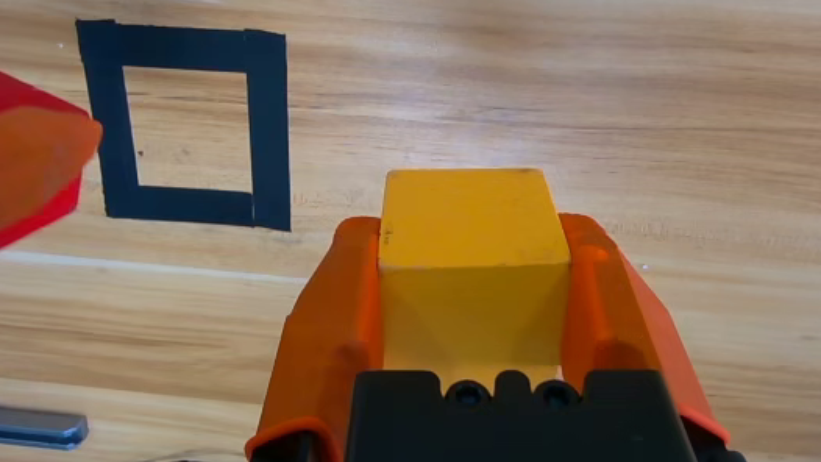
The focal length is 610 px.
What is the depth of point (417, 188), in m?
0.146
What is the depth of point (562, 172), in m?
0.302
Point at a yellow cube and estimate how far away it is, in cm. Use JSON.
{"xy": [476, 261], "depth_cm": 12.5}
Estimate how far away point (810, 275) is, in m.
0.314
